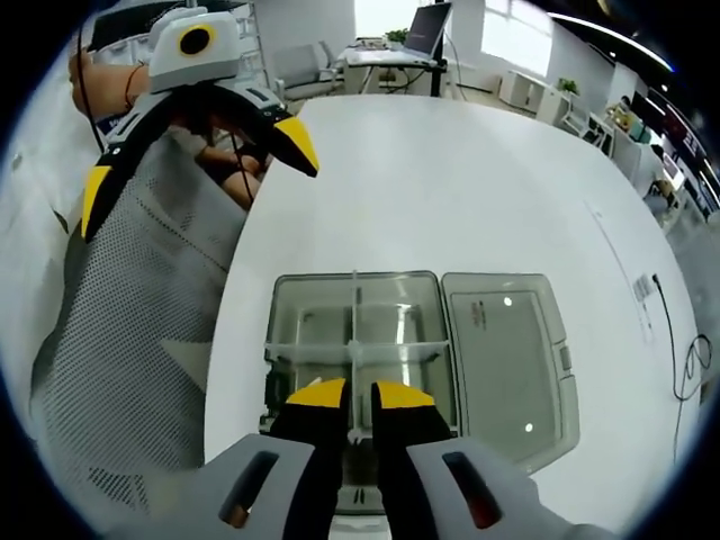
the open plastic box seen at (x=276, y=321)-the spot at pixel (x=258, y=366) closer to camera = open plastic box seen at (x=276, y=321)
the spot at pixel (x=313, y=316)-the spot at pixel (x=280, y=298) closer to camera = spot at pixel (x=280, y=298)
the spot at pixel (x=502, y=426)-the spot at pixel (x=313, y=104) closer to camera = spot at pixel (x=502, y=426)
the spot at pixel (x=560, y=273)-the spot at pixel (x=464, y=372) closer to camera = spot at pixel (x=464, y=372)
